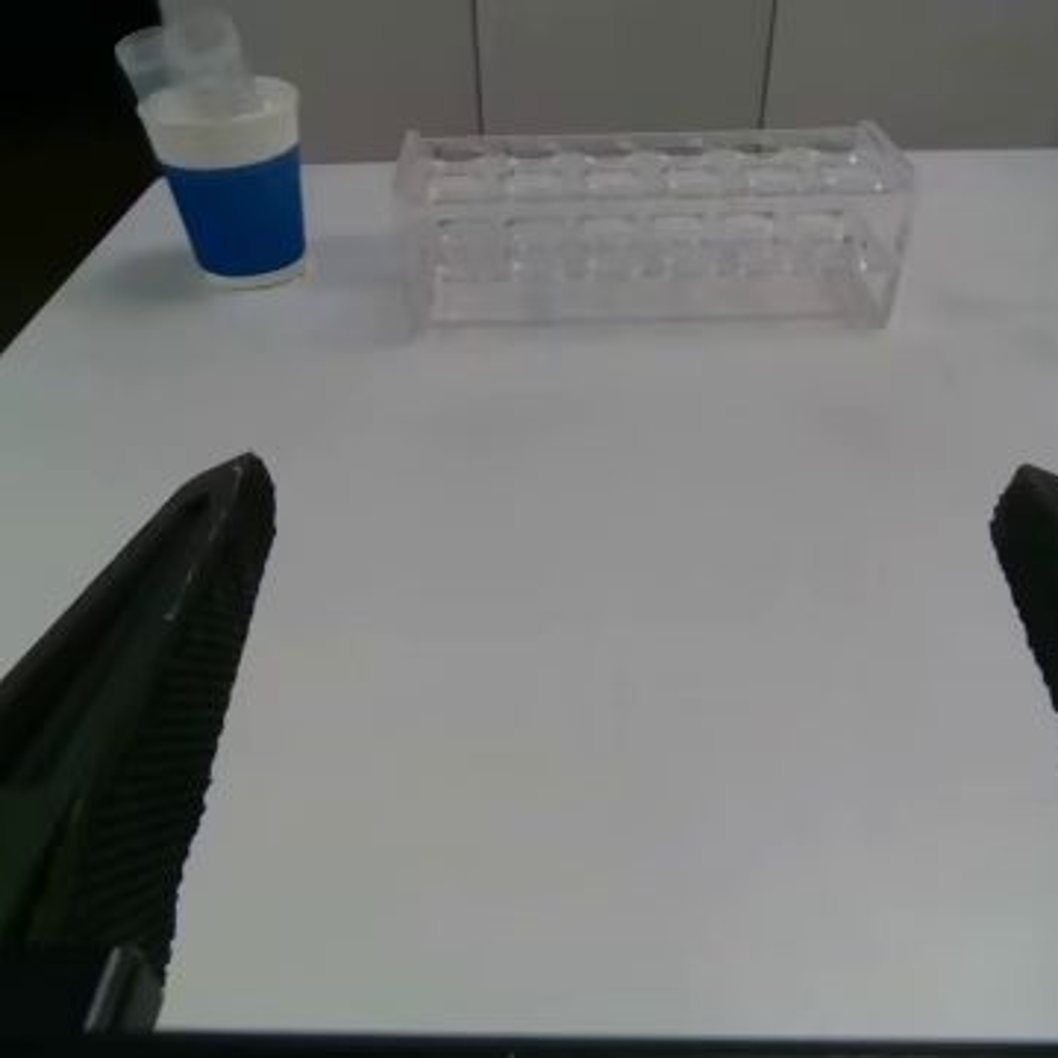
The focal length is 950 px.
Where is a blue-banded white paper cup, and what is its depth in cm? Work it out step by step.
Location: (230, 157)
Endpoints: (220, 118), (241, 287)
Apparent size = sqrt((241 - 220)**2 + (287 - 118)**2) = 170 px
True size ~ 8.6 cm
Distance = focal length * true size / apparent size = 950 * 8.6 / 170 = 48.1 cm
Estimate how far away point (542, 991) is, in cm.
22.3
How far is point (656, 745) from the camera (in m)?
0.28
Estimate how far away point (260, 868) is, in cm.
24.9
